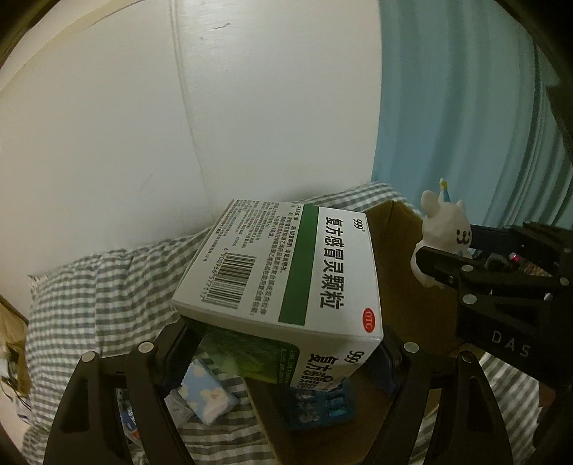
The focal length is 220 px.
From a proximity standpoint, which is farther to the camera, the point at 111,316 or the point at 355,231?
the point at 111,316

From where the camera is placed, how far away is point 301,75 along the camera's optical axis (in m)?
0.246

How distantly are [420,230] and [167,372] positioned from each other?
0.792ft

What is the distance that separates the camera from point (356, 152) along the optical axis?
36.0 centimetres

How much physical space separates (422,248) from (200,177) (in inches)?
11.94

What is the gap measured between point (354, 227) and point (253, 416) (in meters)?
0.222

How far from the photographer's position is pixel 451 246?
106mm

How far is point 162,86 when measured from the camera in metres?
0.203

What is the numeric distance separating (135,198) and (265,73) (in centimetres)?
26.9

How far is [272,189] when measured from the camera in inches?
14.33

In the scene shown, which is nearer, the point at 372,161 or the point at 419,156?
the point at 372,161

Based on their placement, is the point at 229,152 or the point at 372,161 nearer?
the point at 229,152

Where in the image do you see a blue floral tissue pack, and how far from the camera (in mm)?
(208, 397), 184 mm

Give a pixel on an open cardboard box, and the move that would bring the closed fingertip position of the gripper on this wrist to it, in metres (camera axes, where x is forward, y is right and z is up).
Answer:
(398, 258), offset (0.114, 0.148, 0.017)

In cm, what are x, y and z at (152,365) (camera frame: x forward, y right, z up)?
(6.4, -4.7, -4.6)

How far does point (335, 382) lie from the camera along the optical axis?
0.319 ft

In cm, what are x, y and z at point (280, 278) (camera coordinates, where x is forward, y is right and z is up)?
(7.9, 0.1, -1.3)

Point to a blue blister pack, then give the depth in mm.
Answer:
(319, 408), 167 mm

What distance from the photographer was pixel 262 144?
307mm

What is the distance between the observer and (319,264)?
0.084 m
